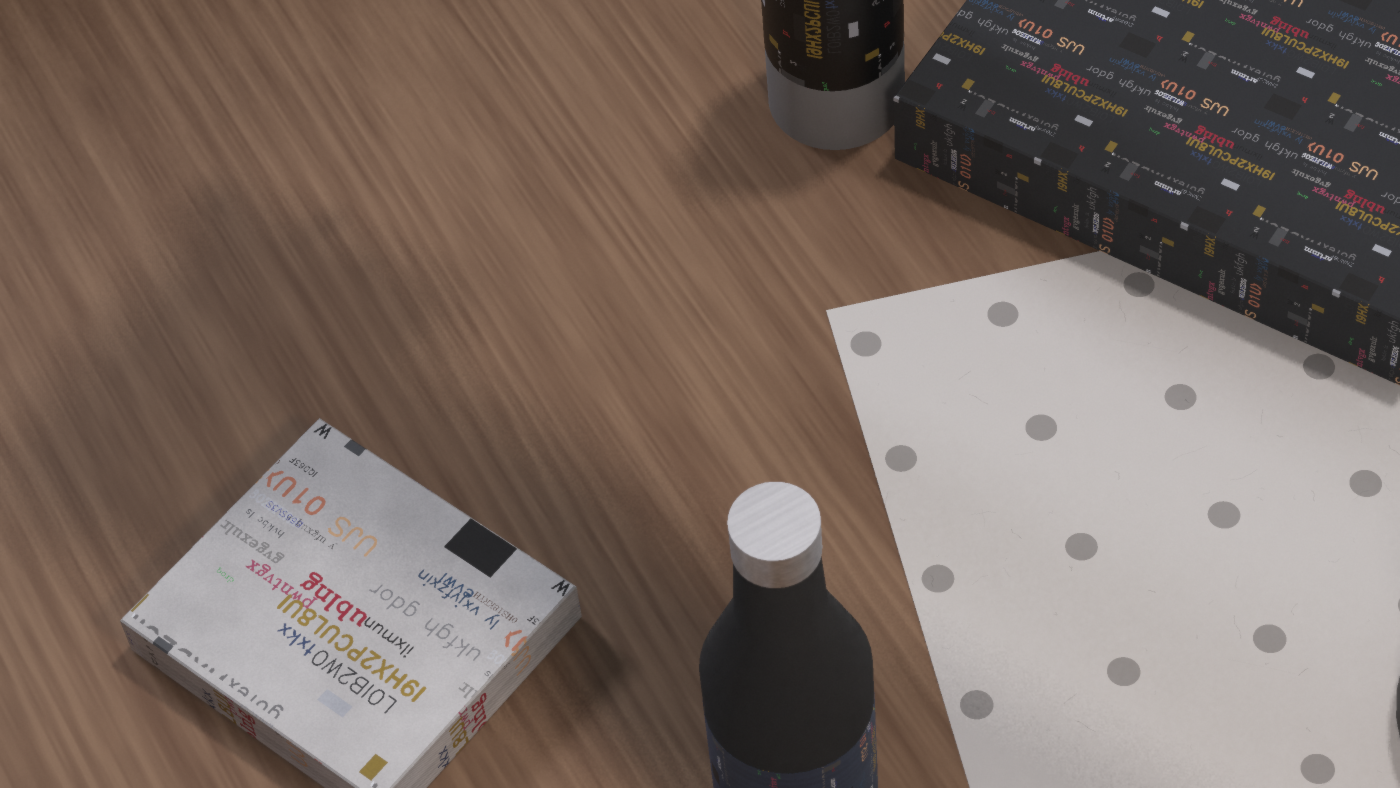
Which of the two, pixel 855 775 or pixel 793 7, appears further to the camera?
pixel 793 7

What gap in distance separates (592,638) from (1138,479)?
22.9 cm

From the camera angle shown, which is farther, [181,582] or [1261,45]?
[1261,45]

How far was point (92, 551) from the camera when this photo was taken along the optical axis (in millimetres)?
1376

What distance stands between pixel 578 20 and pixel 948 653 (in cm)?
36.6

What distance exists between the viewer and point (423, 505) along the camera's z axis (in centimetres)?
134.9

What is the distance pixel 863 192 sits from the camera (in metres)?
1.455

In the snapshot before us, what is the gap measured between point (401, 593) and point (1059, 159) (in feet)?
1.072

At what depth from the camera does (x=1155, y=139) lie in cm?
140.5

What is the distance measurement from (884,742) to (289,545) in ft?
0.813

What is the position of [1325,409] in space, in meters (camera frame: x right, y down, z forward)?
(0.254, 0.006, 1.377)

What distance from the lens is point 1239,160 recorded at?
1.396 m

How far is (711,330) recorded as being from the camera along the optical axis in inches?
55.87

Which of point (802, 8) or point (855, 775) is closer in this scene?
point (855, 775)

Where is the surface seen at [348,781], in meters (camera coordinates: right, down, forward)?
(-0.133, 0.146, 1.282)

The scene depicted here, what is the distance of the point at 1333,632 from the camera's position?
4.324ft

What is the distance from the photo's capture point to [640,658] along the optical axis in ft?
4.370

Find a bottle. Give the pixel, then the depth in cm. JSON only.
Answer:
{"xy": [786, 659], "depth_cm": 113.0}
